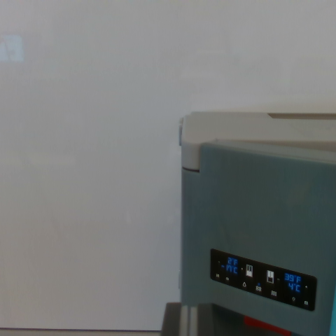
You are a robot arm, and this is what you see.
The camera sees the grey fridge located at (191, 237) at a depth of 14.7in.
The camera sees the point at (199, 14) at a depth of 17.7in.
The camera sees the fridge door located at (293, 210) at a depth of 12.0in.
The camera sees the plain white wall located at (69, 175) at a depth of 20.8in.
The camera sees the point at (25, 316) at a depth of 23.8in.
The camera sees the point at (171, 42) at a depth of 18.2in.
